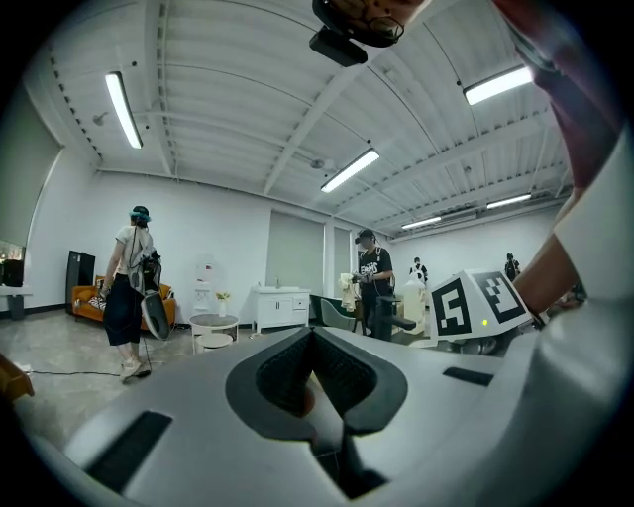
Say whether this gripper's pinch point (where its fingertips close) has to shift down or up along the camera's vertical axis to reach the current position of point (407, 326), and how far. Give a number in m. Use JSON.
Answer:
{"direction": "down", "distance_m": 0.145}

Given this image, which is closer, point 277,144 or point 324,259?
point 277,144

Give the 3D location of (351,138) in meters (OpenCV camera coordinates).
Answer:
(0.508, -1.540, 1.683)

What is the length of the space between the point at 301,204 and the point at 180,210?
2409 millimetres

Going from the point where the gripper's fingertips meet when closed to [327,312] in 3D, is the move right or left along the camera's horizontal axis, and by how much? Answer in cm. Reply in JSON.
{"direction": "right", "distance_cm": 13.0}

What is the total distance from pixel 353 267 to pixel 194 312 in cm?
386.0

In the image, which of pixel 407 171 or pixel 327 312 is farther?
pixel 407 171

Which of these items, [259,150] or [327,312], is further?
[259,150]

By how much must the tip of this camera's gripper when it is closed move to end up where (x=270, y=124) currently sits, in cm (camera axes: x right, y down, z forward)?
(-53.3, -165.1, 136.7)

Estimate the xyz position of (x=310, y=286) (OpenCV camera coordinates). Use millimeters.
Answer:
(-65, 792, 3405)

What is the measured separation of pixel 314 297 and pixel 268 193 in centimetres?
229.9

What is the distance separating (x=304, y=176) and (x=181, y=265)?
2.639m

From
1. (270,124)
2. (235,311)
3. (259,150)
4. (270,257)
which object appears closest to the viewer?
(270,124)

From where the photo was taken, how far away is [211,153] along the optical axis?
1831 mm

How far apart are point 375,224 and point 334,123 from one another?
3.537 metres

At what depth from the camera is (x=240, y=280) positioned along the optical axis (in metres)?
2.514

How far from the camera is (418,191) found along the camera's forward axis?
107.18 inches

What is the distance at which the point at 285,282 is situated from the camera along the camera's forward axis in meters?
3.055

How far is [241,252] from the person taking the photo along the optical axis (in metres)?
2.591

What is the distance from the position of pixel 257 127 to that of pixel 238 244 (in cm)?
192.2

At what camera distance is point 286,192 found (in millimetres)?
3094

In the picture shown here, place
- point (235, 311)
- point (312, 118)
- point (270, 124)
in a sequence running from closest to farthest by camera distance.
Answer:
1. point (312, 118)
2. point (270, 124)
3. point (235, 311)

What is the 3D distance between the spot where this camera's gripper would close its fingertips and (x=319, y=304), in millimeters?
2868

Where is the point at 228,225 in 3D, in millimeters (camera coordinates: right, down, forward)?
(-1564, -506, 2513)

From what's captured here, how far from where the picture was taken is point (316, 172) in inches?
96.82

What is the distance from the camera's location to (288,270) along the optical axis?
10.276 feet

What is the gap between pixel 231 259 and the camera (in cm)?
247.1
